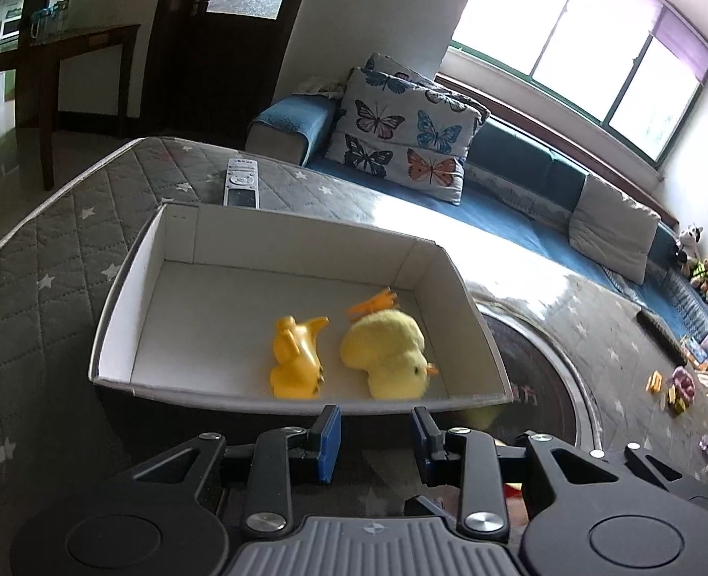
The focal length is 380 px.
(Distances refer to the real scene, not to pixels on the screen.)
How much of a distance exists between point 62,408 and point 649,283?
102.02 inches

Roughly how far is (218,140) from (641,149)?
123.19 inches

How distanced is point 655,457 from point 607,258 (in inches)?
79.45

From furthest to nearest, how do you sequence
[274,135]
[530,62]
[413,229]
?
[530,62] → [274,135] → [413,229]

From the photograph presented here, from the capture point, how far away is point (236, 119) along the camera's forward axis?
6.560 feet

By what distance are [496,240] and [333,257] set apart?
36.7 cm

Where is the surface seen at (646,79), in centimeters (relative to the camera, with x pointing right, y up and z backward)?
(218.8, 169.6, -187.1)

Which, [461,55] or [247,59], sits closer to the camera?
[247,59]

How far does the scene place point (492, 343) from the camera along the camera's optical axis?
0.285m

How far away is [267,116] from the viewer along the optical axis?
3.748 feet

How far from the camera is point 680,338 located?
4.547 feet

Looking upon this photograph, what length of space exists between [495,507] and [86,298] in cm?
35.3

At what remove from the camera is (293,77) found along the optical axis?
1729 mm

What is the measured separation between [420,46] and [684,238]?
2.026m

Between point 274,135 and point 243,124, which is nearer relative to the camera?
point 274,135

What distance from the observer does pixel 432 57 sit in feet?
5.291

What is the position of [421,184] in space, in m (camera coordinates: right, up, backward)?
(0.279, 0.440, -1.514)

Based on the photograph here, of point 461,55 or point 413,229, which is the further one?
point 461,55

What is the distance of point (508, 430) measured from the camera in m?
0.316

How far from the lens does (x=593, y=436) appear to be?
1.100 feet

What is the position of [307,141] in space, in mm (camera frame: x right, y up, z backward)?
(-155, 484, -1161)

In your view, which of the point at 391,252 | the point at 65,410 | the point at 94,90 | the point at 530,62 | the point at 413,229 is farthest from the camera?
the point at 530,62

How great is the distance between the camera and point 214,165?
0.520 m
